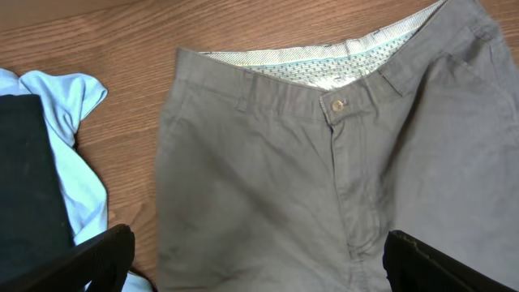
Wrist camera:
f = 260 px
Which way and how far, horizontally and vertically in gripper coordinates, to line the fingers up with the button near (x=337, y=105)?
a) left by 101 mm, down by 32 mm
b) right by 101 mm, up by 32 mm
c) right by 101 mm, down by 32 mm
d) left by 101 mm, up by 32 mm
c
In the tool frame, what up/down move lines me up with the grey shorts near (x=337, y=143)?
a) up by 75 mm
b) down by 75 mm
b
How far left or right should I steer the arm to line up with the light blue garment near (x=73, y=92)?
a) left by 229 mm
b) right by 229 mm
a
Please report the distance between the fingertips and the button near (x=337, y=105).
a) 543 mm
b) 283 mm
b
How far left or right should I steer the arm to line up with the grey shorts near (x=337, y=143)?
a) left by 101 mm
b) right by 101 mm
b
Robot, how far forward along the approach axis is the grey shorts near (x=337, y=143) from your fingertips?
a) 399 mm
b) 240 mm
b
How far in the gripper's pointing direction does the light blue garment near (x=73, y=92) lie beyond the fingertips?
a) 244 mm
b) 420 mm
a
